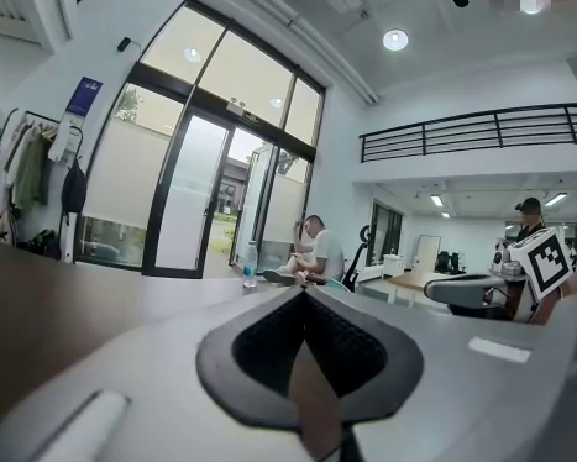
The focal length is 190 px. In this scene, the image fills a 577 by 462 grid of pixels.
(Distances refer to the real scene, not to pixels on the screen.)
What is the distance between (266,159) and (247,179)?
0.552 meters

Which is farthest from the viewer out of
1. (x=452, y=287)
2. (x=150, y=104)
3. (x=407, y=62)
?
(x=407, y=62)

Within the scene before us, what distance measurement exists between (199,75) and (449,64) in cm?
514.3

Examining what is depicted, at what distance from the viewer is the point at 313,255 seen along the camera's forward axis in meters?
1.854

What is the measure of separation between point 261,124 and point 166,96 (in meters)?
1.502

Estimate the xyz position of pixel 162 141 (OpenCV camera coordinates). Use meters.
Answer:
(-1.671, -1.093, 2.021)

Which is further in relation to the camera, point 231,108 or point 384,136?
point 384,136

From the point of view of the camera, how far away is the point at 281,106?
9.898 feet

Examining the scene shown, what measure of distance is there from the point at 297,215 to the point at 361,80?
11.528ft

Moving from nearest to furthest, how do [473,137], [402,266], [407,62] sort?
[473,137] < [407,62] < [402,266]

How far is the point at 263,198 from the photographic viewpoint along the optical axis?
3.063 m

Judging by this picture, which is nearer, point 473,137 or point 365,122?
point 473,137

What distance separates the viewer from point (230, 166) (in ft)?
9.518

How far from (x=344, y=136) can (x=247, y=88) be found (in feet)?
7.713

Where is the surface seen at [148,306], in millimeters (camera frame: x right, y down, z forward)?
(-405, 234, 480)

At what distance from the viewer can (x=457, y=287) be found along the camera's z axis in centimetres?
18.5

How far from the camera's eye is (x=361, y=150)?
4.236 metres

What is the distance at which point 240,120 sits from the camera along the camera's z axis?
2526 millimetres

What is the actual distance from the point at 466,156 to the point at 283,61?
4008 millimetres

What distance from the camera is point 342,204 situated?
4.027m

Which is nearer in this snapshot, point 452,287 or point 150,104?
point 452,287

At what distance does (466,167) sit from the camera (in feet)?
7.580

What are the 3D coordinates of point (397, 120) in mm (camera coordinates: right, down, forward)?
(2548, -2528, 3440)
